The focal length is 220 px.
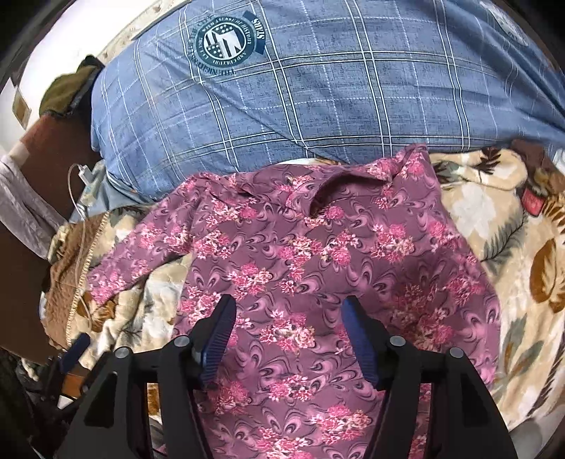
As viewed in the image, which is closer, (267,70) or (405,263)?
(405,263)

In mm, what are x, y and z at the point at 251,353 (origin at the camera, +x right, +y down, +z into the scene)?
(-38, 125, 217)

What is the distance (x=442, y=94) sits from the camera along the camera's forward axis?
0.23 metres

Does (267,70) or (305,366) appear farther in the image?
(267,70)

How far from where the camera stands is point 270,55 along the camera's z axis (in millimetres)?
265

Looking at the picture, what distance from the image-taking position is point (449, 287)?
0.634 ft

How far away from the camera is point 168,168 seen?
1.424ft

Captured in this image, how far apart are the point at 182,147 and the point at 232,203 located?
0.20 meters

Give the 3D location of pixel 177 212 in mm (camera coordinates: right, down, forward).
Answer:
(-213, -57, 385)

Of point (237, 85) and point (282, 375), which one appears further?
point (237, 85)

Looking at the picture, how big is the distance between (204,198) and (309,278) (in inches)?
9.77

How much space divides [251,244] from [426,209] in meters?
0.25

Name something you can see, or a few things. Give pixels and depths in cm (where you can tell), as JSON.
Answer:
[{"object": "blue checked pillow", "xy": [318, 99], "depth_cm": 30.7}, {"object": "beige leaf-patterned fleece blanket", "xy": [494, 226]}]

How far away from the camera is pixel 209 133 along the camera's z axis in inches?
14.88

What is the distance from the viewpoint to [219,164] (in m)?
0.42

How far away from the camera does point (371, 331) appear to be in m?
0.08

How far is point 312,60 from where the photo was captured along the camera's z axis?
0.26 metres

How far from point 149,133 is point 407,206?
53.3cm
